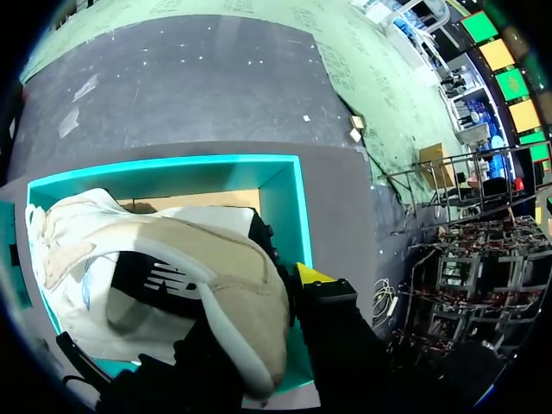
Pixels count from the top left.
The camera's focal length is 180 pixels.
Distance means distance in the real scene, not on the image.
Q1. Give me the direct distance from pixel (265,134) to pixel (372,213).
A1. 3.1 feet

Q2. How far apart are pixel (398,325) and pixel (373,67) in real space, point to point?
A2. 11.8 feet

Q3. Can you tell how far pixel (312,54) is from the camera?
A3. 4.9 feet

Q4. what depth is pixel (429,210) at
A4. 6.4 feet

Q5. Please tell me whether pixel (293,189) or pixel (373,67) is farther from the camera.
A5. pixel (373,67)

